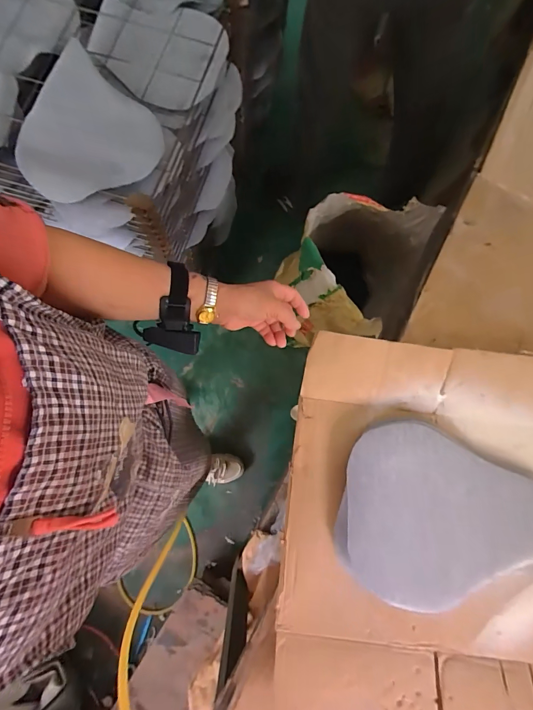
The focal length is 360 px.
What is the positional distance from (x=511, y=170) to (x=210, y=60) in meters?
0.648

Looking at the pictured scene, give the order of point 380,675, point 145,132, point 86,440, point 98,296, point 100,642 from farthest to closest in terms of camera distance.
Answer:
point 100,642, point 145,132, point 380,675, point 98,296, point 86,440

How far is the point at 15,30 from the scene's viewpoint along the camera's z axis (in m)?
0.713

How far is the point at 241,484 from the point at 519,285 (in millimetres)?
1023

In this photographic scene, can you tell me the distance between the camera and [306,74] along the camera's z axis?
3.841ft

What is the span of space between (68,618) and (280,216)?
1.497 meters

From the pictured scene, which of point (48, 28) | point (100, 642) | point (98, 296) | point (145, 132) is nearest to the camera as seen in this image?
point (98, 296)

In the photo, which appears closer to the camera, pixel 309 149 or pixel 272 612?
pixel 272 612

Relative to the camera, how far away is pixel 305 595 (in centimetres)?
56.4

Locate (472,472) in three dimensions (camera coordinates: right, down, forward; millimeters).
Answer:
(328, 188, 586)

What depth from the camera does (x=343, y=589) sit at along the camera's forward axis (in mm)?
572

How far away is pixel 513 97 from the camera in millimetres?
771

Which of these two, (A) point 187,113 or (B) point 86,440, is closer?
(B) point 86,440

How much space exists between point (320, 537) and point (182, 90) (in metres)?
0.888

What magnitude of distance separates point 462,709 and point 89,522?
2.038 feet

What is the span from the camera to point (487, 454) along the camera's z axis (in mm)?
639

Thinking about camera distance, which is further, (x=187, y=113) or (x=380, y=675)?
(x=187, y=113)

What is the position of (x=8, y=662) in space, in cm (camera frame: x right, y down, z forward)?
(-16.6, 19.7, 22.3)

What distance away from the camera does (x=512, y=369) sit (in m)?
0.619

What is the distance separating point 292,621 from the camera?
545mm

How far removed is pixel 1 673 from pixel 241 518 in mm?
1116

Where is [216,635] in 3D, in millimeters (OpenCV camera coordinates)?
(-158, 872, 1107)

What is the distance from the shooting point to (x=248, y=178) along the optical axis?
1371mm
